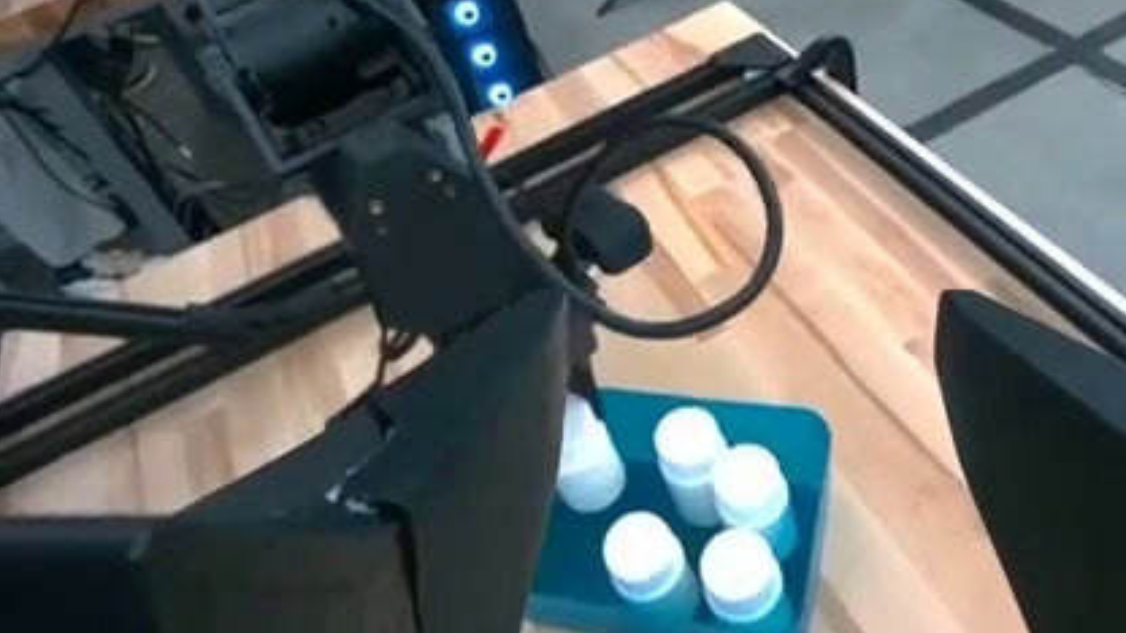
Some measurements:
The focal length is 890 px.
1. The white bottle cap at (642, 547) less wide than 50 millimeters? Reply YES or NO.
YES.
